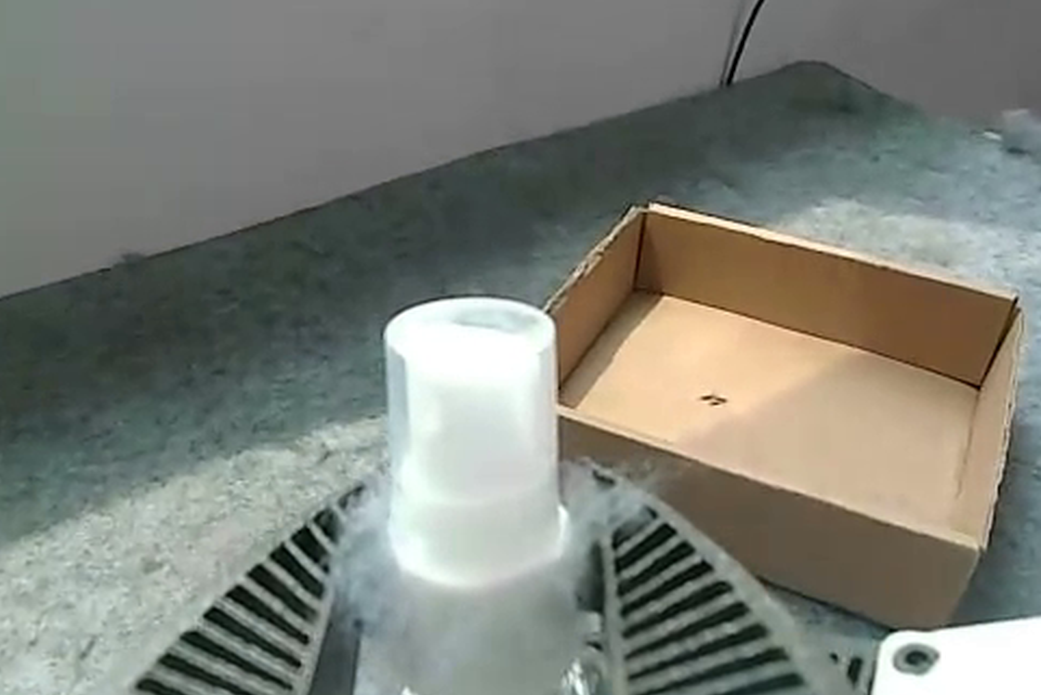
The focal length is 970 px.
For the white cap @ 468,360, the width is 1.7 centimetres.
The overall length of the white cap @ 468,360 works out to 3.0 centimetres.
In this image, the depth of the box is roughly 38.9 centimetres.
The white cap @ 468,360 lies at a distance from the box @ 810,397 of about 32.7 centimetres.
